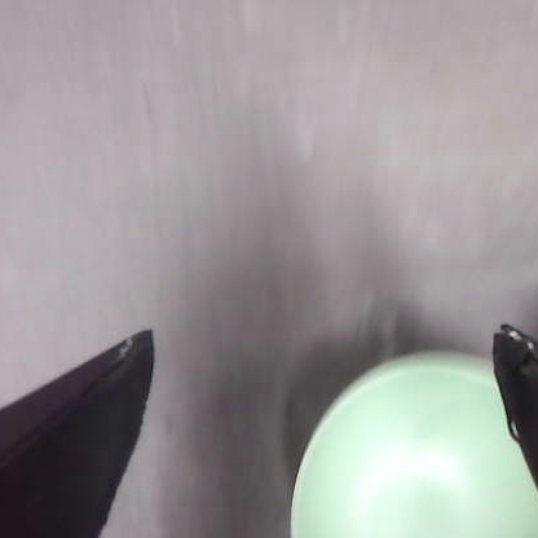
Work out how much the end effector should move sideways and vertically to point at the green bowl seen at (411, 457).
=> The end effector points straight at the green bowl seen at (411, 457) after shifting 5.0 cm right and 17.3 cm down.
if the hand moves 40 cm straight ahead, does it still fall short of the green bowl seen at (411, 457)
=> No.
